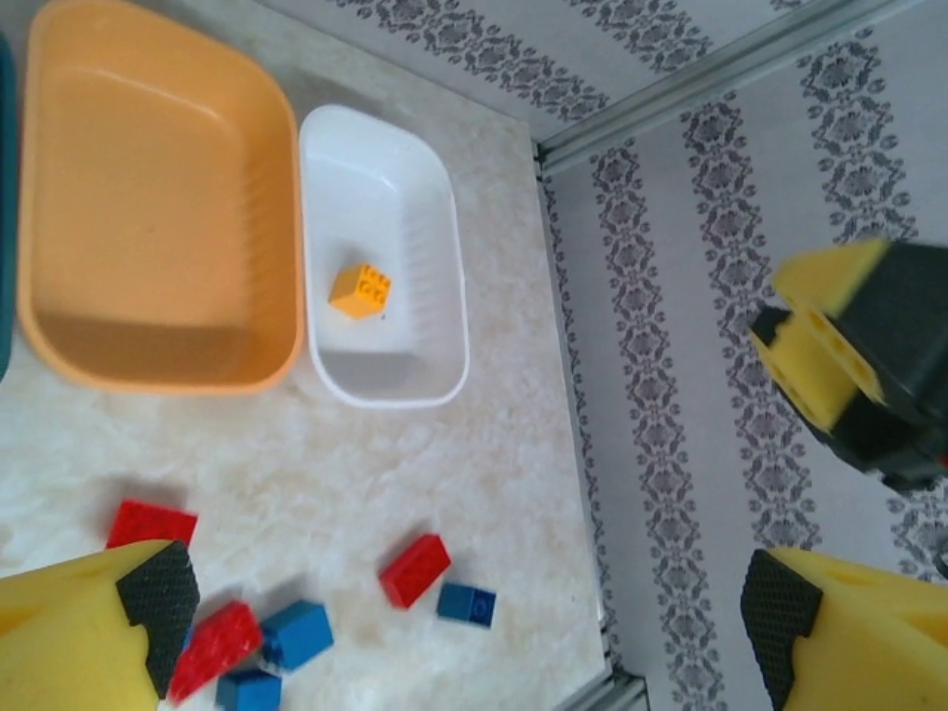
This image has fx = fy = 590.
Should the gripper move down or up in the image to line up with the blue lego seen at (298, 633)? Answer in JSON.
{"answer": "down"}
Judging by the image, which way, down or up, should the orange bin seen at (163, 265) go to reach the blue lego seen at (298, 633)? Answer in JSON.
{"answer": "down"}
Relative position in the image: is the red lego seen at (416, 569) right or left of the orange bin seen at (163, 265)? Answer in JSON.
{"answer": "right"}
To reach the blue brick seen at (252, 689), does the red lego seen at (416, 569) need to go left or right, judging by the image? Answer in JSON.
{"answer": "left"}
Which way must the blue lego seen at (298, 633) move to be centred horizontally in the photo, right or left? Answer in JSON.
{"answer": "right"}
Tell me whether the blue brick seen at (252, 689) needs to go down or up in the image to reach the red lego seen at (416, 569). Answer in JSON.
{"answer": "up"}
